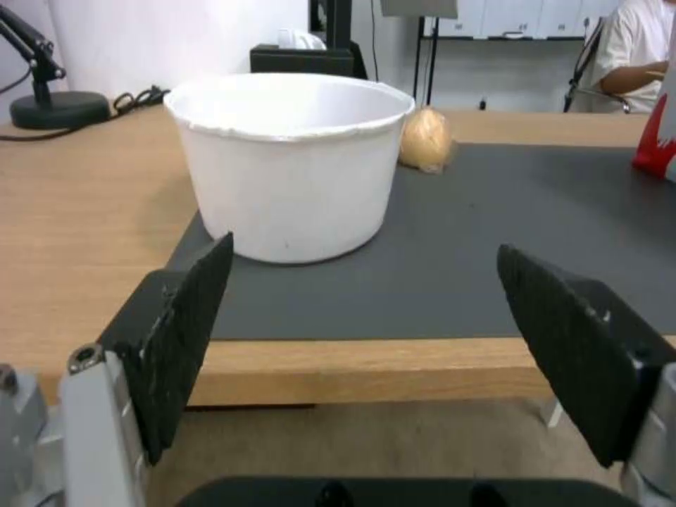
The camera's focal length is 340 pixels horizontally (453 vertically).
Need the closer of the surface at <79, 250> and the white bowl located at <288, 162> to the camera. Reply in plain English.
In this photo, of the surface at <79, 250> and the white bowl located at <288, 162>, the one closer to the camera is the white bowl located at <288, 162>.
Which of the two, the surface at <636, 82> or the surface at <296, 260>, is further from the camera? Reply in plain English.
Of the pair the surface at <636, 82> and the surface at <296, 260>, the one farther out is the surface at <636, 82>.
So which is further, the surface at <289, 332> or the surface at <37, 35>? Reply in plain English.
Of the surface at <289, 332> and the surface at <37, 35>, the one farther from the camera is the surface at <37, 35>.
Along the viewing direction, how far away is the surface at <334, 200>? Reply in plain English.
In camera coordinates, the surface at <334, 200> has a depth of 26.1 centimetres.
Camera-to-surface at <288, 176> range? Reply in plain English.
The distance from the camera to the surface at <288, 176> is 24.2 centimetres.
